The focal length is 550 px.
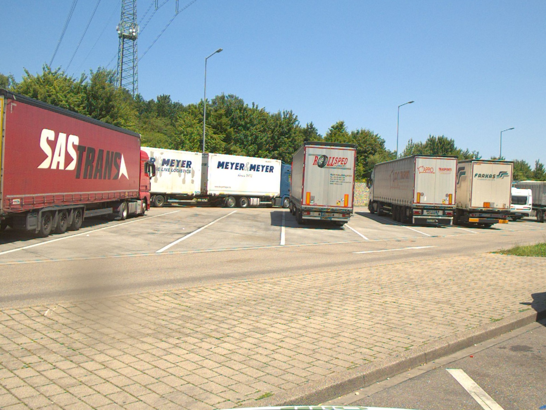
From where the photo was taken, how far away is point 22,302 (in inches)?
308

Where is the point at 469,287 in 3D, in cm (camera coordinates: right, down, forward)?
(330, 132, 912)

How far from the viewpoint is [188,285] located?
9491 millimetres

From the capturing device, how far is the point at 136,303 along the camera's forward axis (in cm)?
718

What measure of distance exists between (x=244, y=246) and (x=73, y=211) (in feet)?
21.6

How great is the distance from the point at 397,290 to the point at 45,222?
13.2 metres

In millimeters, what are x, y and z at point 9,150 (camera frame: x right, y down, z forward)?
(-7100, -1396, 15168)

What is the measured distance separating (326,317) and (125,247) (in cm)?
1088

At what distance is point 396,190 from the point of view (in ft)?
120

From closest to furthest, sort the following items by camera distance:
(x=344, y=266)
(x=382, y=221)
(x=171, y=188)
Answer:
(x=344, y=266) < (x=382, y=221) < (x=171, y=188)

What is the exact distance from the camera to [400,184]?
3529 centimetres

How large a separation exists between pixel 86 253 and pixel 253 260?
458cm

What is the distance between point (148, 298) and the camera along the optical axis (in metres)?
7.44

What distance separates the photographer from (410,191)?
32.6 m

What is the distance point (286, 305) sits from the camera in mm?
7298

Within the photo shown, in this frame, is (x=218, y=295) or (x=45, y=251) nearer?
(x=218, y=295)

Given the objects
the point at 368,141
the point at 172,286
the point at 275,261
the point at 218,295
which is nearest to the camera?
the point at 218,295

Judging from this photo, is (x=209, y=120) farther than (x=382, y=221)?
Yes

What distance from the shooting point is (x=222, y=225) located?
84.9 ft

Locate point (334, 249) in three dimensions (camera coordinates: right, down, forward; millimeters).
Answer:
(1950, 1328, 17303)

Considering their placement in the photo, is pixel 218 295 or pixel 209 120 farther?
pixel 209 120

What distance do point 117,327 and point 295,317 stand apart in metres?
2.10

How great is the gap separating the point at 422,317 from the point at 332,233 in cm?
1737
